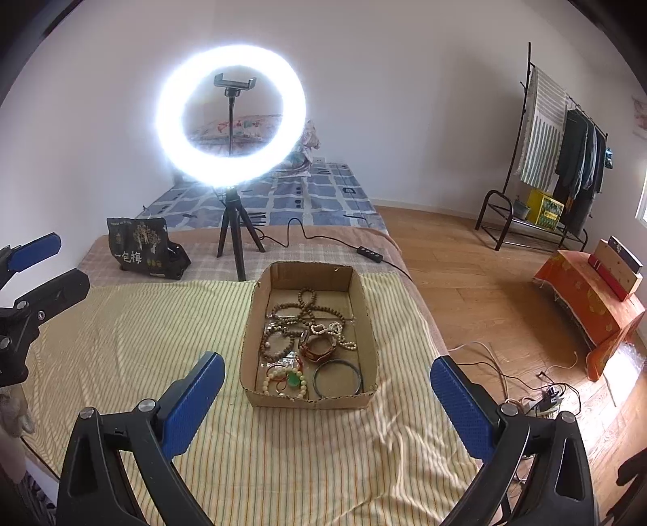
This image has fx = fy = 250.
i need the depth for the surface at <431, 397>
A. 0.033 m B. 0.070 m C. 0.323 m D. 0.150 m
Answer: C. 0.323 m
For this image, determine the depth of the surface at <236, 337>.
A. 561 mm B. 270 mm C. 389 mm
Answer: C. 389 mm
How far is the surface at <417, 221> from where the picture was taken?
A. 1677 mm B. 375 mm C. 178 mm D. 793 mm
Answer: A. 1677 mm
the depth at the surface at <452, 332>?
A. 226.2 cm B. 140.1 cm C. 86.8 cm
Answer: C. 86.8 cm
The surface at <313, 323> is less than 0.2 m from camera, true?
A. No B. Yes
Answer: A. No
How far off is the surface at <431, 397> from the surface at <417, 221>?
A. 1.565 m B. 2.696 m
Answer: A. 1.565 m
